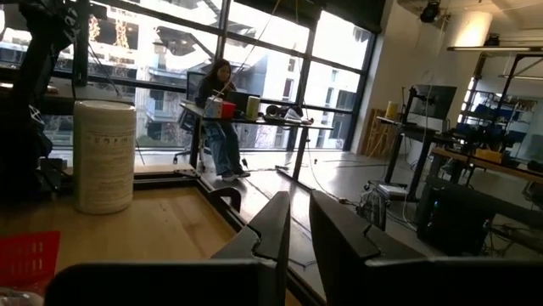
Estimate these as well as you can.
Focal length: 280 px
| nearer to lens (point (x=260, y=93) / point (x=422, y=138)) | Point (x=422, y=138). |
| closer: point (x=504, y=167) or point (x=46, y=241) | Point (x=46, y=241). |
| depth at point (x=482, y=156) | 8 ft. |
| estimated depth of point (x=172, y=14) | 10 ft. |
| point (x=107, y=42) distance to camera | 9 ft. |
